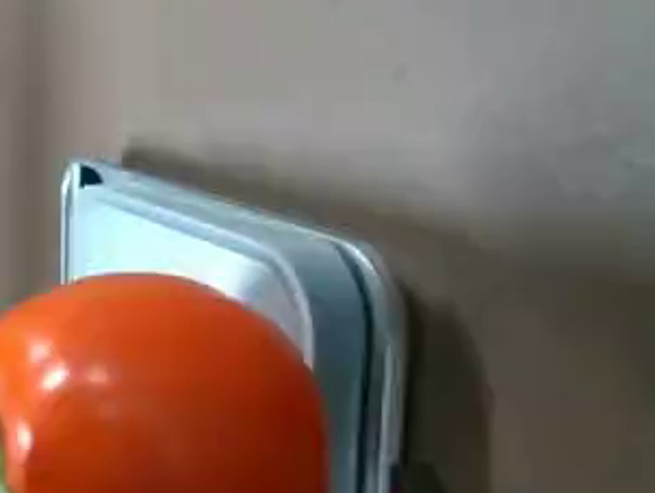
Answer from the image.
### I want the one farther from the camera, the spot at pixel column 610, row 489 or the tomato @ column 150, row 465.
the spot at pixel column 610, row 489

### Say how much deeper the spot at pixel column 68, row 105 sits than the spot at pixel column 187, row 359. I need it in cm.
approx. 23.0cm

### How far off is the spot at pixel column 187, row 359 from the tomato @ column 150, row 465, in cm?
approx. 1.9cm

### State how much farther from the camera the spot at pixel column 415, row 150 is than the spot at pixel column 11, row 324. I need it in cm.
approx. 4.5cm

### How far does the spot at pixel column 534, row 94 lie from the point of view of this shot, in cm?
approx. 17.8cm

### Is the spot at pixel column 608, row 103 nearer than 9.1cm to the camera or not?
no

